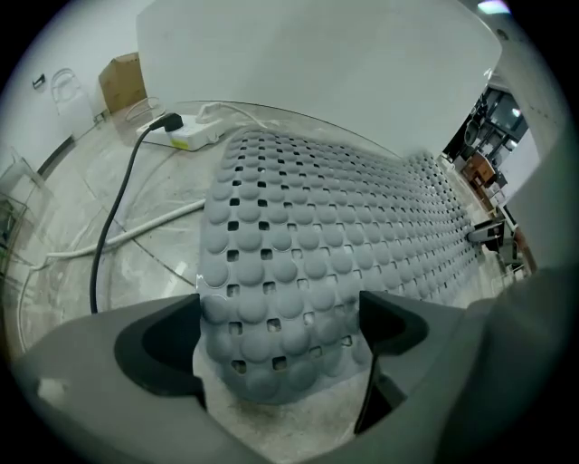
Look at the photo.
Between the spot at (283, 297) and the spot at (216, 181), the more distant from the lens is the spot at (216, 181).
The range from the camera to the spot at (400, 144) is 31.5 centimeters.
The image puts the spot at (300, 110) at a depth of 35.3 centimeters.
